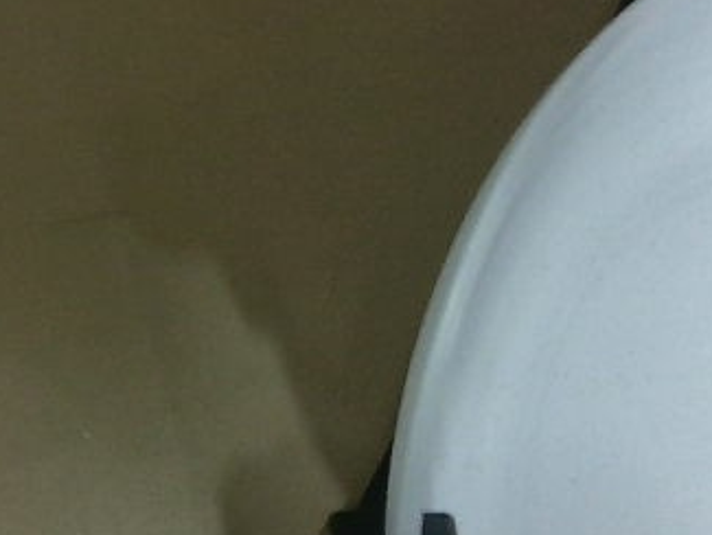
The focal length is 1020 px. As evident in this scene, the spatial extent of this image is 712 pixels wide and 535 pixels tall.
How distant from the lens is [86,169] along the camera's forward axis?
0.18 metres

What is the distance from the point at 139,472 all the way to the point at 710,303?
11.3cm

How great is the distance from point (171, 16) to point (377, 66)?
0.04m

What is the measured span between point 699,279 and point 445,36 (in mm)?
66

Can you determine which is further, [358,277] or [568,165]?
[358,277]

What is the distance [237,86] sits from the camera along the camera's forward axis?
0.18 m

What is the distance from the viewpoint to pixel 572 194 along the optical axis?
18.0 cm

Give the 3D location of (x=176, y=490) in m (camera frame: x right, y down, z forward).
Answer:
(-0.035, 0.043, 0.198)

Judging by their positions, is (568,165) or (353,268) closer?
(568,165)

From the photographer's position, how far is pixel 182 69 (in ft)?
0.58

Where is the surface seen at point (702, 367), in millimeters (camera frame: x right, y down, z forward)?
(66, 19, 197)

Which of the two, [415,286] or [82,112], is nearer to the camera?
[82,112]

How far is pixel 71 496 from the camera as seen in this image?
0.19 m

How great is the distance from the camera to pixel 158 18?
0.17 meters

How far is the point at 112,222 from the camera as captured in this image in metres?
0.18

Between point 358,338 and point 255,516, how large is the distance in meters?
0.04

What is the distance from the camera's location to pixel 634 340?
19.1 centimetres

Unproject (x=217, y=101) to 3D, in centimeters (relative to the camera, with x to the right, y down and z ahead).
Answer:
(-2.5, -3.0, 18.2)

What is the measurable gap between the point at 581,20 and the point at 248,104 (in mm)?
69

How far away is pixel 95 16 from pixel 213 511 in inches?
3.83

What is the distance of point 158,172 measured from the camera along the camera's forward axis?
0.18m
